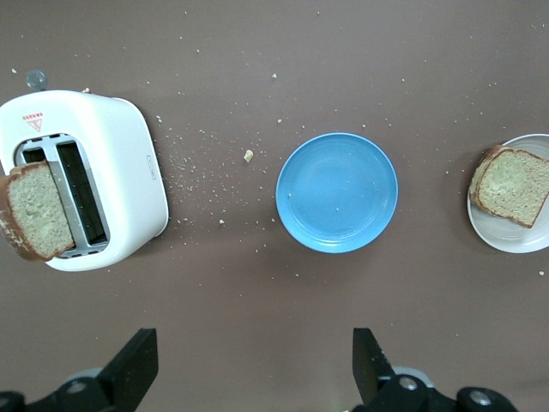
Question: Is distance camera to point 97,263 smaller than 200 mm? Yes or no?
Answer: No

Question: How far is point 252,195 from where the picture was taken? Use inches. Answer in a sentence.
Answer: Point 252,195 lies at roughly 22.2 in from the camera.

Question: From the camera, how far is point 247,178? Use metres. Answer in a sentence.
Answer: The distance from the camera to point 247,178 is 0.558 m.

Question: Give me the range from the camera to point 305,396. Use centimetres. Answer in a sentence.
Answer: From the lens, point 305,396 is about 65.2 cm away.

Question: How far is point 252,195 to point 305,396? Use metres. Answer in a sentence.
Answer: The 3D distance between point 252,195 and point 305,396 comes to 0.414 m.

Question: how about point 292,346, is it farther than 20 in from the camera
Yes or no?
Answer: Yes

